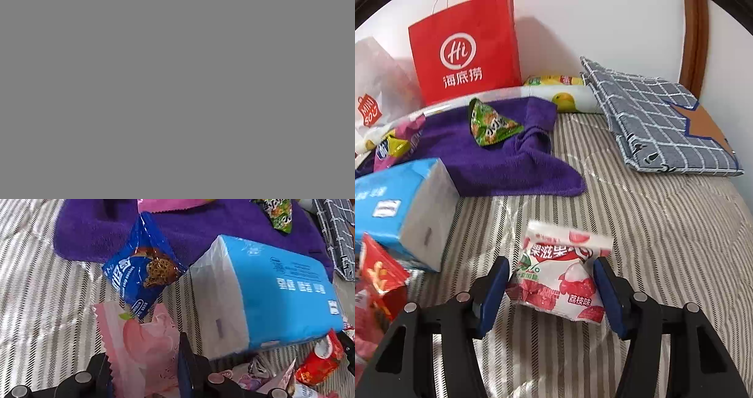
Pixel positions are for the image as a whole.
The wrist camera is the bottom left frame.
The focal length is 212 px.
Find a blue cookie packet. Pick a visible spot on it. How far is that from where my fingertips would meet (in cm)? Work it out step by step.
Where the fingertips would meet: pixel (149, 339), depth ≈ 13.1 cm
Blue cookie packet: pixel (145, 274), depth ≈ 14.6 cm
Ahead = object depth - fingertip depth = 14.6 - 13.1 = 1.5 cm
Right of the fingertips ≈ -0.3 cm
Down from the fingertips ≈ -4.2 cm
Distance = √(ahead² + right² + down²) = √(1.5² + (-0.3)² + (-4.2)²) = 4.5 cm
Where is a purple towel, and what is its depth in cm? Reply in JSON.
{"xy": [93, 221], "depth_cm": 14.9}
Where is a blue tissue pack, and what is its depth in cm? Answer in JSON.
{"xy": [276, 291], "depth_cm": 13.3}
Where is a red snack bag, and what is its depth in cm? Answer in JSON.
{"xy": [317, 359], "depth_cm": 14.5}
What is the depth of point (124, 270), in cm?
15.3
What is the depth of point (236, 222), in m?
0.250
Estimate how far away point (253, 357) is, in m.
0.164
